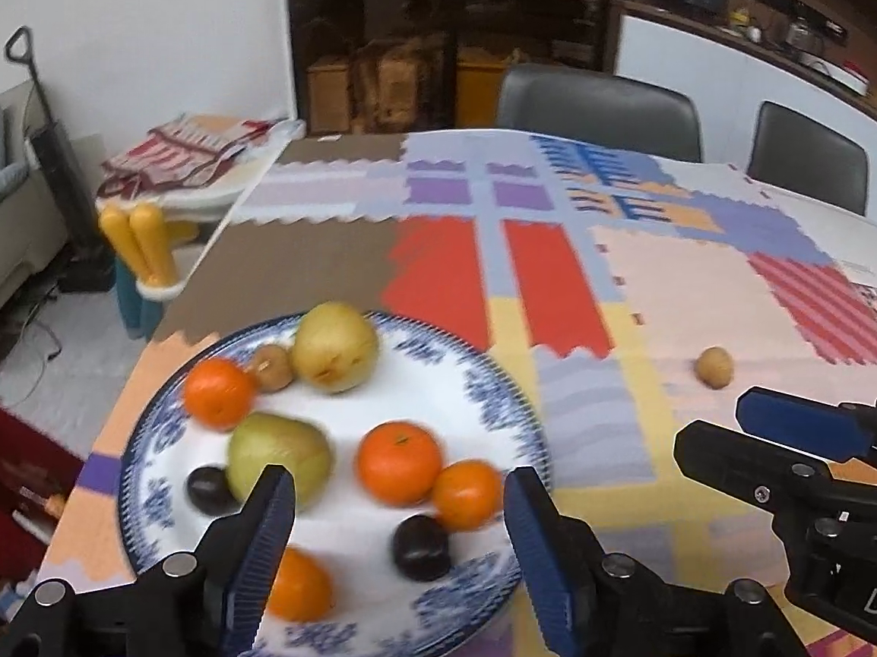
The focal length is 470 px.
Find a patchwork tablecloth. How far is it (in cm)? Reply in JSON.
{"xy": [671, 267], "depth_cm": 36.6}
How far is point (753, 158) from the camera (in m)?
0.692
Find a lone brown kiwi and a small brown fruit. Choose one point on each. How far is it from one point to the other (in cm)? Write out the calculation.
Lone brown kiwi: pixel (714, 367), depth ≈ 25.5 cm
Small brown fruit: pixel (272, 366), depth ≈ 25.1 cm
Difference across the image ≈ 27.5 cm
Depth difference = 25.5 - 25.1 = 0.4 cm
Straight-line distance = √(difference across the image² + depth difference²) = √(27.5² + 0.4²) = 27.5 cm
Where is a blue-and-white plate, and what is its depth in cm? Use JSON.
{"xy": [481, 389], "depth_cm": 25.5}
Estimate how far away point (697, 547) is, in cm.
18.9
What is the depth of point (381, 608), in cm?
17.2
